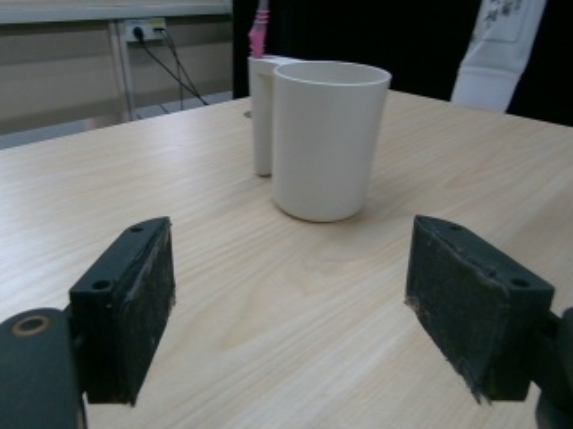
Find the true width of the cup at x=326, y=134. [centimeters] 6.8 centimeters
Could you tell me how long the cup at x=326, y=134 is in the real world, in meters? 0.118 meters
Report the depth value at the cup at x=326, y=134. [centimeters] 24.2 centimeters
